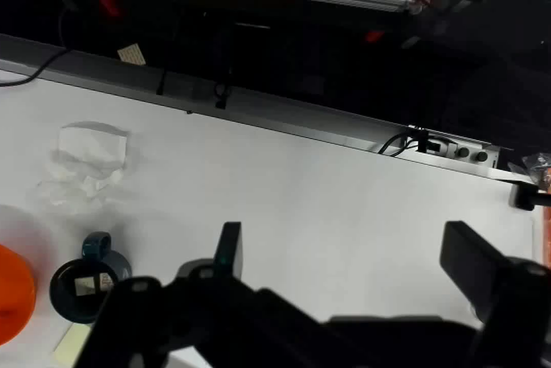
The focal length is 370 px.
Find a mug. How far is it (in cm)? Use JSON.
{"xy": [83, 280], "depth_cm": 57.2}
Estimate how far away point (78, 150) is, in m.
0.649
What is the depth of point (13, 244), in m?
0.654
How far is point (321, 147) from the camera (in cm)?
70.9
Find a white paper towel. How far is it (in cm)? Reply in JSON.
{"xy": [88, 159], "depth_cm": 64.9}
